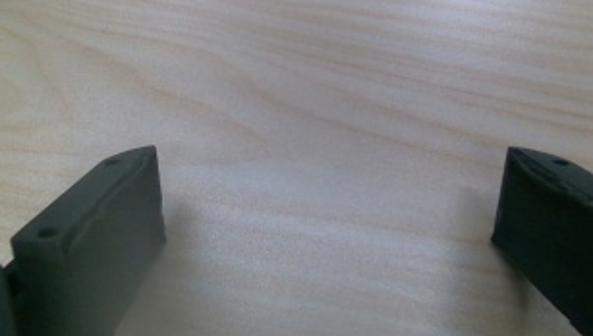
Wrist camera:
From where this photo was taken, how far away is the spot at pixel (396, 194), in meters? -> Depth: 0.108 meters.
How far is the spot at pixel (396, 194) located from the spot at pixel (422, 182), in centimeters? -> Approximately 0.8 centimeters.
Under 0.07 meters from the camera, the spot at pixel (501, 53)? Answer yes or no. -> No.
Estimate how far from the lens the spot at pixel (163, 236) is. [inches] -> Around 4.0 inches.
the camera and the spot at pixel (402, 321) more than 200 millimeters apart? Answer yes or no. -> No.
